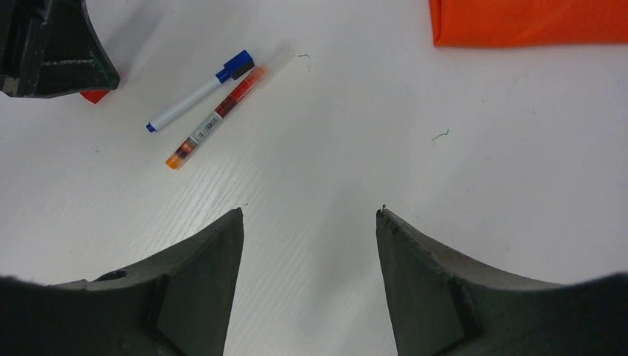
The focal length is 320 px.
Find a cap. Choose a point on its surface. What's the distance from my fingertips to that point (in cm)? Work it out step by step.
Where the fingertips would meet: pixel (309, 215), depth ≈ 15.0 cm
Cap: pixel (241, 64), depth ≈ 26.5 cm
Ahead = object depth - fingertip depth = 26.5 - 15.0 = 11.5 cm
Right of the fingertips ≈ -5.8 cm
Down from the fingertips ≈ -11.1 cm
Total distance = √(ahead² + right² + down²) = √(11.5² + (-5.8)² + (-11.1)²) = 17.0 cm
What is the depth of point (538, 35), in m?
0.267
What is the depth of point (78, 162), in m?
0.262
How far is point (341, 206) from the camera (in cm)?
25.8
